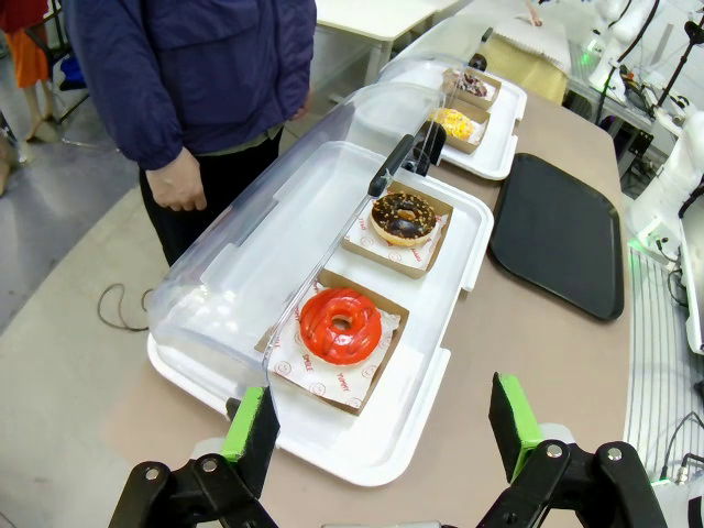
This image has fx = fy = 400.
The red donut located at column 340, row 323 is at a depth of 441 mm.
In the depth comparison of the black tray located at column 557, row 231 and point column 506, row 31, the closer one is the black tray located at column 557, row 231.
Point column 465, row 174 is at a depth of 685 mm.
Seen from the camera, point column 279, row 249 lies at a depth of 525 mm.
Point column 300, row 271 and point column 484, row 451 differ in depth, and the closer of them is point column 484, row 451.
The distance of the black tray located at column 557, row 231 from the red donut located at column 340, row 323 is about 444 mm.
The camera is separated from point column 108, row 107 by 427 mm.
